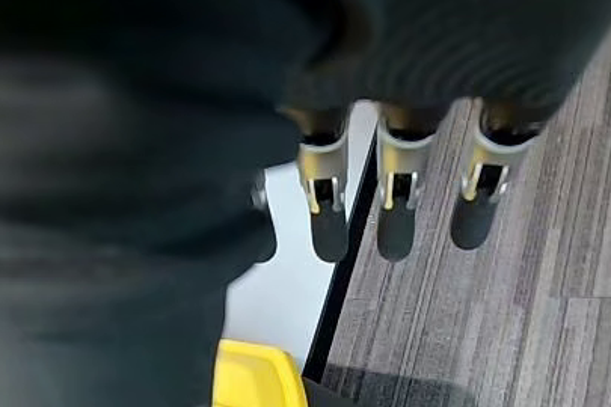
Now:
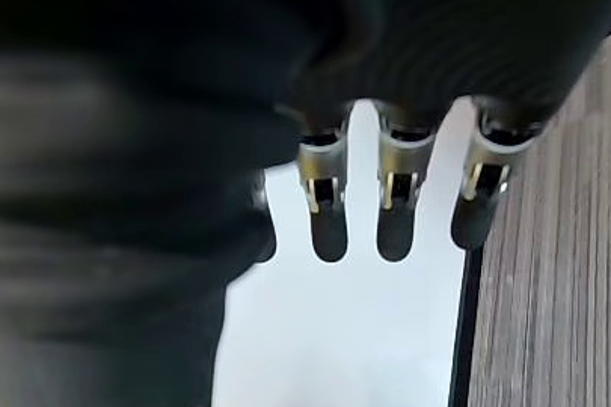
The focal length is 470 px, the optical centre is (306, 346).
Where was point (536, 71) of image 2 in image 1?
on the gripper
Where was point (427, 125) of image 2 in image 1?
on the gripper
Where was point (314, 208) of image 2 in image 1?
on the gripper
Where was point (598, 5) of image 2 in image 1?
on the gripper
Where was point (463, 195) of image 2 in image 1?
on the gripper
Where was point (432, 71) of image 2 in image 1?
on the gripper
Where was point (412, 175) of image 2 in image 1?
on the gripper
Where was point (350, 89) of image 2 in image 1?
on the gripper
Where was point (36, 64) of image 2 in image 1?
on the gripper
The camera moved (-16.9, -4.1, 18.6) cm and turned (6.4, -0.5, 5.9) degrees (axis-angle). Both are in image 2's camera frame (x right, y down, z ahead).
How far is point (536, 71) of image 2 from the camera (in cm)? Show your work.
Same point in image 1: it moves with the camera, so can't triangulate
Depth by eye ≈ 7.2 cm
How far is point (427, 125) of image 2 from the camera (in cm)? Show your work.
Same point in image 1: it moves with the camera, so can't triangulate
Depth by eye ≈ 11.5 cm
